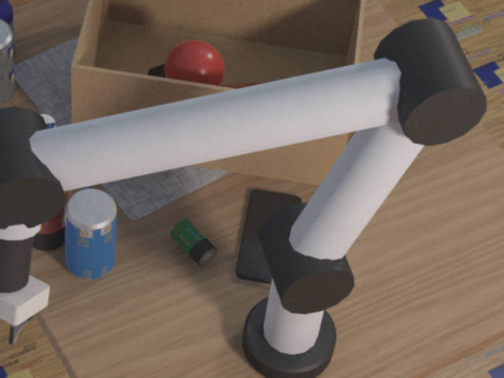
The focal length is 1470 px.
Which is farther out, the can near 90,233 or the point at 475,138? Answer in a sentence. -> Depth comparison of the can near 90,233 and the point at 475,138: the farther is the point at 475,138.
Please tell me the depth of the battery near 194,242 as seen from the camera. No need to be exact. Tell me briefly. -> The scene depth at the battery near 194,242 is 2.0 m.
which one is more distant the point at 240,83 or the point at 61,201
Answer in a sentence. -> Ranking the point at 240,83 and the point at 61,201 by depth, the farther comes out as the point at 240,83.
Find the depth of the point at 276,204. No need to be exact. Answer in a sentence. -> The distance between the lens and the point at 276,204 is 2.1 m.
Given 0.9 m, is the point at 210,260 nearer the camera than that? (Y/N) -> N.
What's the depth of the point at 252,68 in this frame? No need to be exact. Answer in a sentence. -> Along the camera's viewing axis, the point at 252,68 is 2.2 m out.
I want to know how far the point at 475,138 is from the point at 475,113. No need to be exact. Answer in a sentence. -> In the real scene, the point at 475,138 and the point at 475,113 are separated by 0.6 m, point to point.
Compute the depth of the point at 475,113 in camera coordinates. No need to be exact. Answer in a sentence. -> The image puts the point at 475,113 at a depth of 1.5 m.
